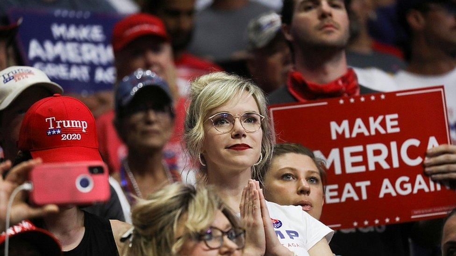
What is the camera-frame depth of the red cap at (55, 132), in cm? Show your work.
Edge pixels: (18, 135), (97, 135)
Real size across the line of sight ~ 34.0 cm
Size in pixels = 97 - 18 = 79 px
Focal length ~ 1790 px
Distance = focal length * real size / size in pixels = 1790 * 34.0 / 79 = 770.4 cm
